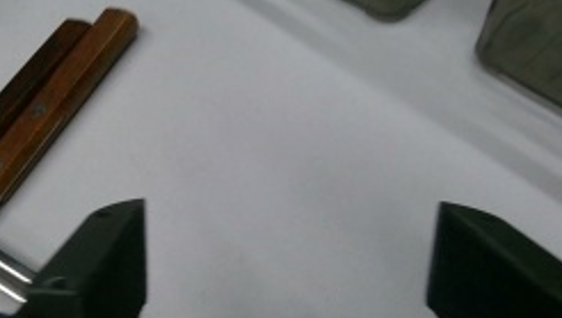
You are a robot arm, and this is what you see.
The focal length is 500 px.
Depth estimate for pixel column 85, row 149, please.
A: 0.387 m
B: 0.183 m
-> B
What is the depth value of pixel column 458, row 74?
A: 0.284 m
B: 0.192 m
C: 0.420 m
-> B
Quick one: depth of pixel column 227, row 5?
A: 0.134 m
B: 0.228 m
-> B
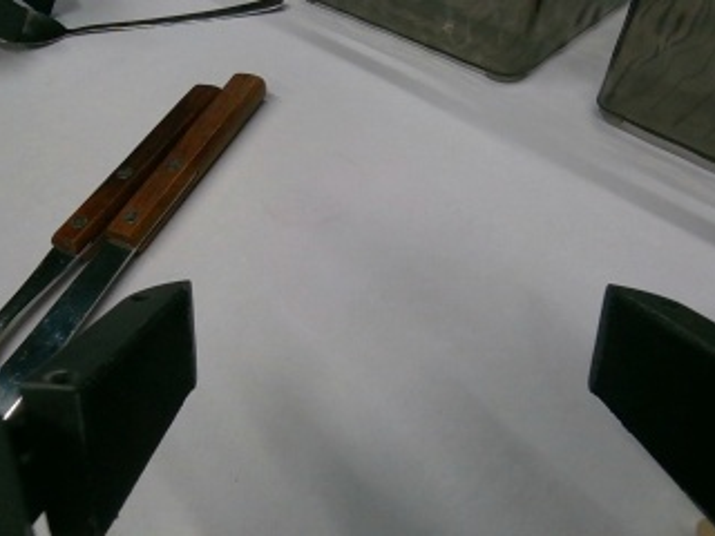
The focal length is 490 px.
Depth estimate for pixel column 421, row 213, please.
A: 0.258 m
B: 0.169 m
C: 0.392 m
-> B
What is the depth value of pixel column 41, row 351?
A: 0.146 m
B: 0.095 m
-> A
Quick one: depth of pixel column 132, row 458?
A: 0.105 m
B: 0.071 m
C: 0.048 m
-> B
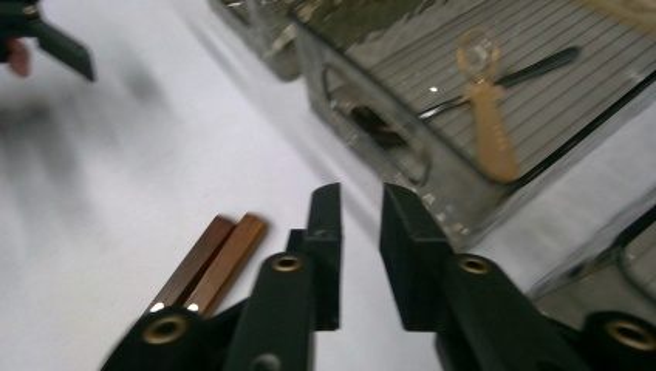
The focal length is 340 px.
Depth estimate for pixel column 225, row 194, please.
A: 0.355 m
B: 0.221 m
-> B
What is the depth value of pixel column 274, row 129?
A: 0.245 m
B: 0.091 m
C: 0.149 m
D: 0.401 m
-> A
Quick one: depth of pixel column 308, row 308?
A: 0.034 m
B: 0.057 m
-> B
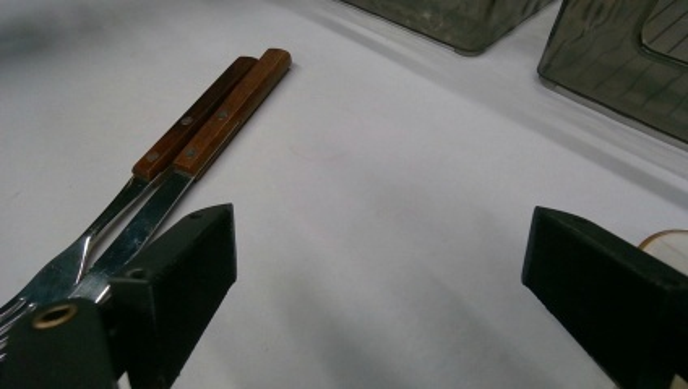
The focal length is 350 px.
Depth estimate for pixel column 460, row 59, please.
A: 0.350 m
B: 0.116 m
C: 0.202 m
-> C
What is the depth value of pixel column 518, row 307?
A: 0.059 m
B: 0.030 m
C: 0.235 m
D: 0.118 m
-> D
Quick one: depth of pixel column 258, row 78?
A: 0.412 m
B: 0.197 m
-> B
